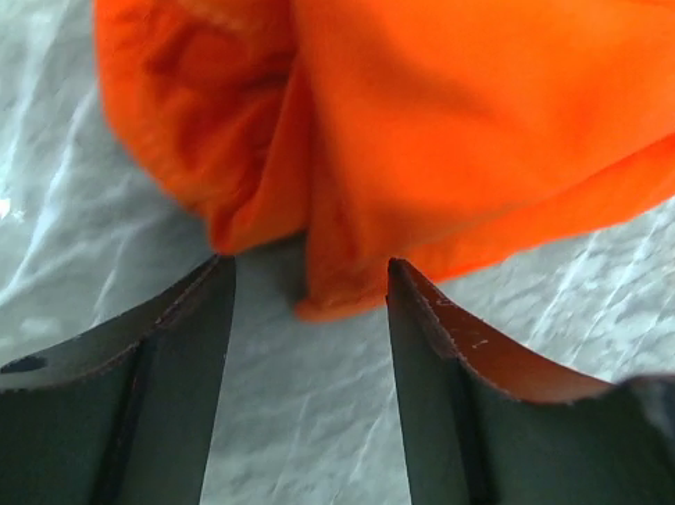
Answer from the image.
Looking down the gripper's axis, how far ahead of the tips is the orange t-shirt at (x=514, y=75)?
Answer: 19 millimeters.
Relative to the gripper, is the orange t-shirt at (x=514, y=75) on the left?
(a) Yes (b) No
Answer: b
